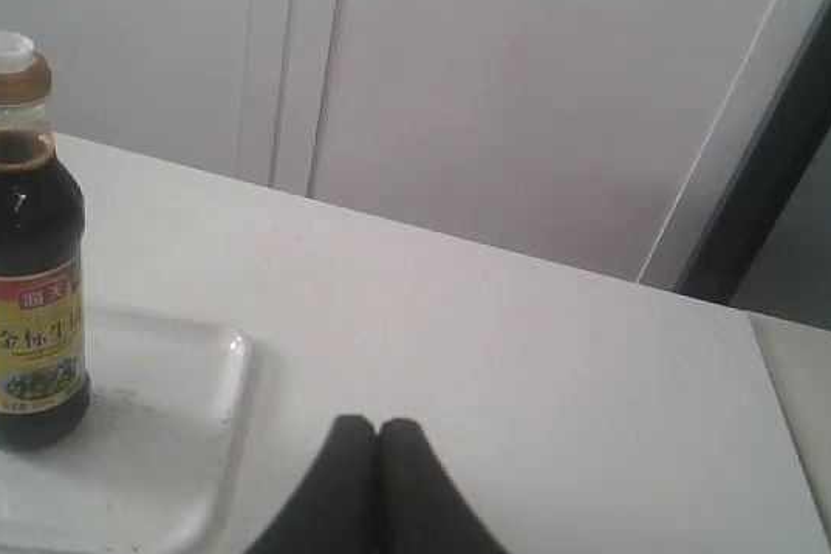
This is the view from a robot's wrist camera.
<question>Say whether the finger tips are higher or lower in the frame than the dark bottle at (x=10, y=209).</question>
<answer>lower</answer>
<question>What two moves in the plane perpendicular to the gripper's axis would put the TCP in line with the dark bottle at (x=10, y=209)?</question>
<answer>left: 16.9 centimeters / down: 2.6 centimeters</answer>
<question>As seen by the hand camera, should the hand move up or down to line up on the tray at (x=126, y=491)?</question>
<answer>down</answer>
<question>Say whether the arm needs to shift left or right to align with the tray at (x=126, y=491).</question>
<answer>left</answer>
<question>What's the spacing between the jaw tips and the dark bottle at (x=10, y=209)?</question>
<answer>30.2 centimeters</answer>
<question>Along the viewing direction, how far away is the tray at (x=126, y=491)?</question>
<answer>44.2 centimeters</answer>
